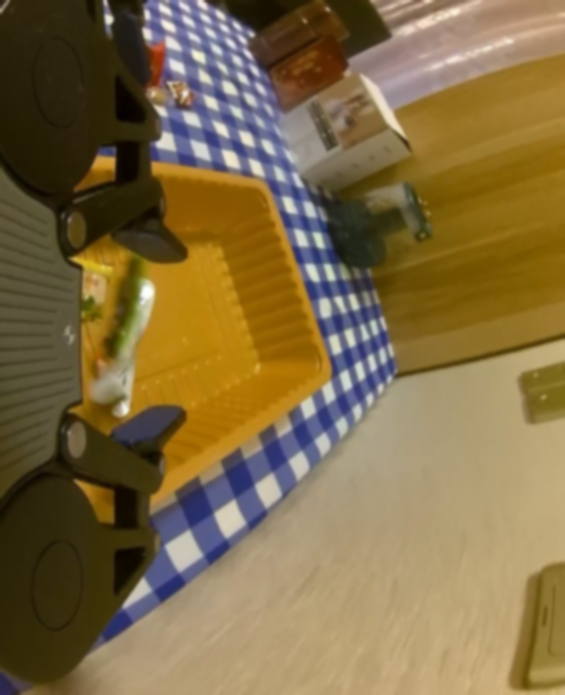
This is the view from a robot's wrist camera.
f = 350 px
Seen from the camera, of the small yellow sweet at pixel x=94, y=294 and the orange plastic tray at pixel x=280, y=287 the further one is the orange plastic tray.
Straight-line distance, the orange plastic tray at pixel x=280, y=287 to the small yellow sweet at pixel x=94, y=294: 7 inches.
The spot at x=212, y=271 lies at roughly 14 inches from the camera.
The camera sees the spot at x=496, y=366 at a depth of 21 inches.
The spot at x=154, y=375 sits 11 inches from the camera.
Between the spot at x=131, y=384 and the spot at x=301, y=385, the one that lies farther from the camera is the spot at x=301, y=385.
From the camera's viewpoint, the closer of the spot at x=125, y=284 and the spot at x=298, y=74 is the spot at x=125, y=284.
